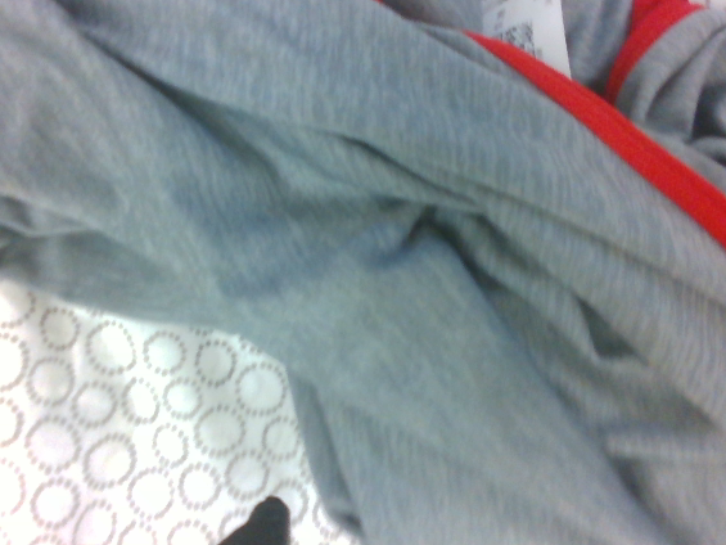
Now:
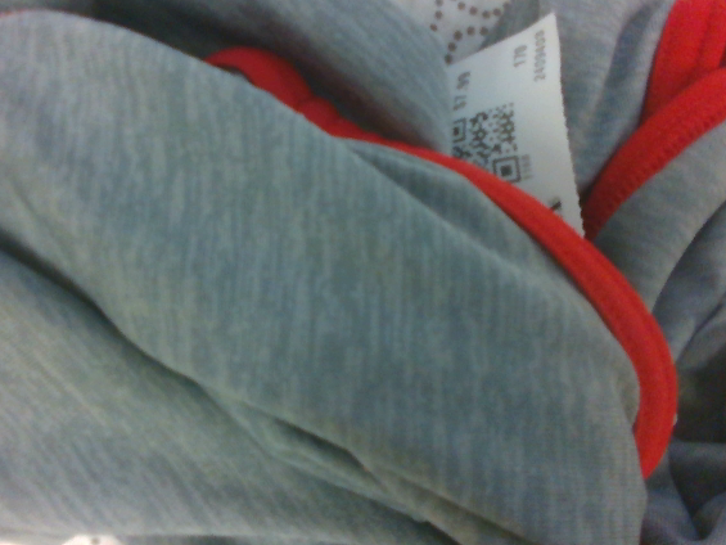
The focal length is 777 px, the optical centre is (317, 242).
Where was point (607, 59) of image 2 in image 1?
[599, 3]
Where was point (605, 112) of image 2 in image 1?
[600, 36]
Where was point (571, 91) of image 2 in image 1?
[577, 23]
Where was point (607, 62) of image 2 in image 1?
[599, 4]
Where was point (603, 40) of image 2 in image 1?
out of view
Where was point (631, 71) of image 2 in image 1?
[615, 10]
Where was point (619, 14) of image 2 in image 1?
out of view
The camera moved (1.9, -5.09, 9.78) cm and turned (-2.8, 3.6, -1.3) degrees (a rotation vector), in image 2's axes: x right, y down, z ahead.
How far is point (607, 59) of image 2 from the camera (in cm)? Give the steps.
Same point in image 1: (599, 3)
Lens distortion: small
Corrected for the turn = (599, 3) rotated by (2.8, -3.6, 1.3) degrees = (555, -28)
Shift in y = -28 − 59 = -87 px
Pixels from centre = -28 − 242 = -270 px
Depth = (focal length × move down − pixels from centre × move ahead) ÷ shift = (777 × (-5.09) − (-270) × 9.78) ÷ (-87) = (-3954.93 − (-2640.6)) ÷ (-87) = -1314.33 ÷ (-87) = 15.1 cm
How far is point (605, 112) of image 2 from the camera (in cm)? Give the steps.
Same point in image 1: (600, 36)
Lens distortion: small
Corrected for the turn = (600, 36) rotated by (2.8, -3.6, 1.3) degrees = (554, 5)
Shift in y = 5 − 112 = -107 px
Pixels from centre = 5 − 242 = -237 px
Depth = (focal length × move down − pixels from centre × move ahead) ÷ shift = (777 × (-5.09) − (-237) × 9.78) ÷ (-107) = (-3954.93 − (-2317.86)) ÷ (-107) = -1637.07 ÷ (-107) = 15.3 cm
